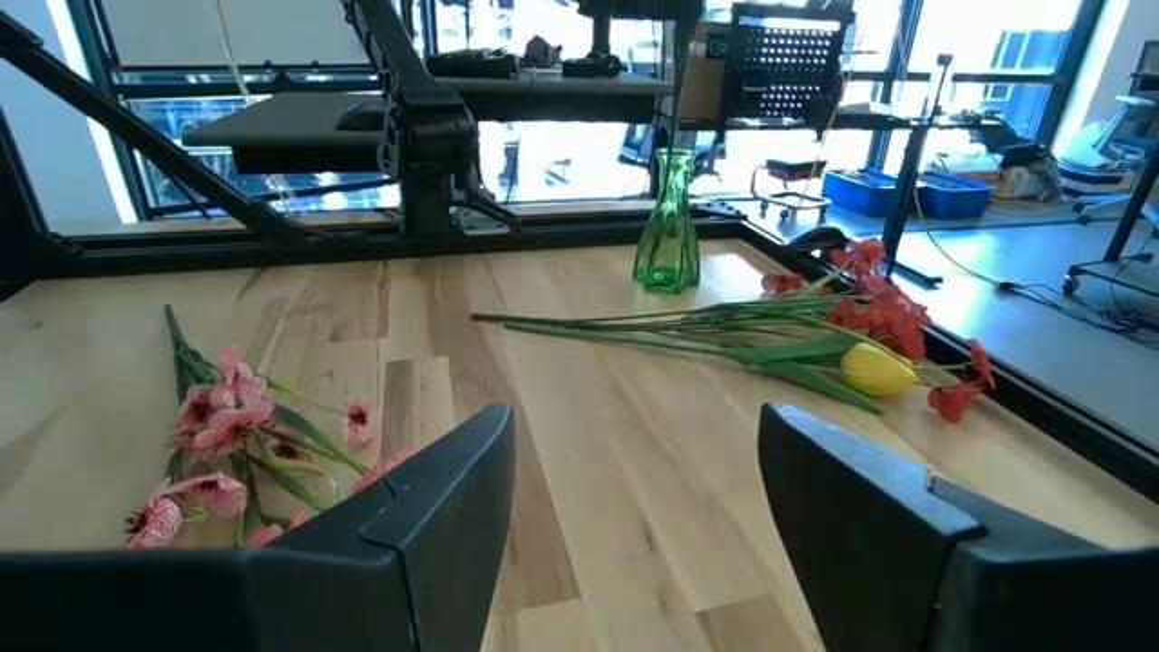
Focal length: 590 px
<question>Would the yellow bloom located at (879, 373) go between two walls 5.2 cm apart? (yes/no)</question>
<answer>yes</answer>
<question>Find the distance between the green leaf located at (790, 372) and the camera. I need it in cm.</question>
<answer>It's about 41.6 cm away.</answer>
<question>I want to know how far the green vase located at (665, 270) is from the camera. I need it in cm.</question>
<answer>55.8 cm, roughly.</answer>
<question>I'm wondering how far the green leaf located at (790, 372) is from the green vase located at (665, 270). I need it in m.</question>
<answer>It's about 0.180 m.</answer>
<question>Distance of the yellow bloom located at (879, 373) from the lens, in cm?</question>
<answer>Roughly 39.2 cm.</answer>
